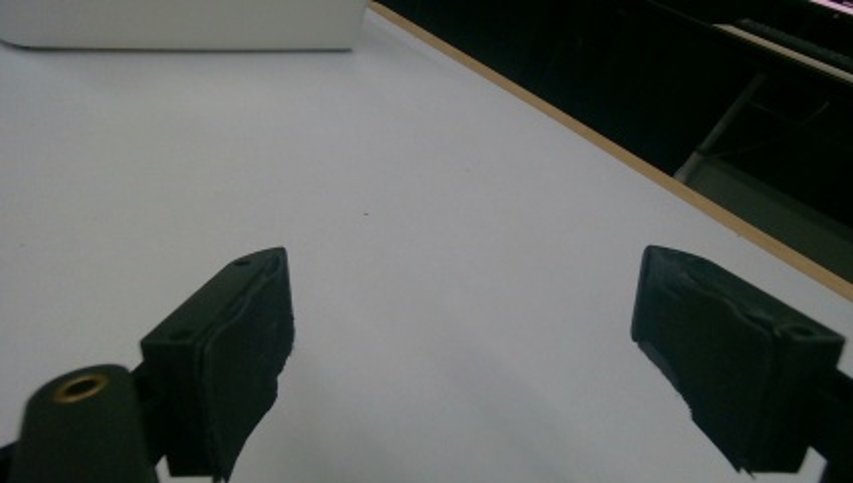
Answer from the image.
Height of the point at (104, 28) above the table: 18 mm
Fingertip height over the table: 75 mm
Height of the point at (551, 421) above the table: 0 mm
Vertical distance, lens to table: 146 mm
